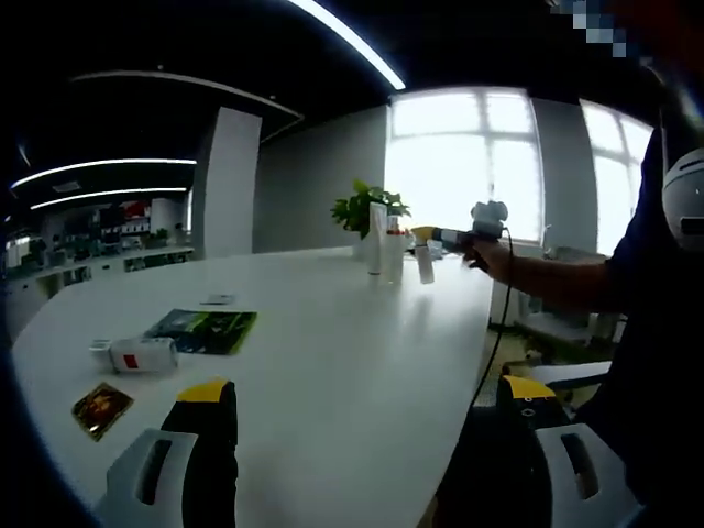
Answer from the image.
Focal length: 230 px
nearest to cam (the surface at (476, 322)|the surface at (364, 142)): the surface at (476, 322)
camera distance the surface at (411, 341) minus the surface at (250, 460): 18 cm
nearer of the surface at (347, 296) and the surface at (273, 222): the surface at (347, 296)
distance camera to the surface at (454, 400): 16 cm
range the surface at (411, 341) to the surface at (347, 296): 21 cm
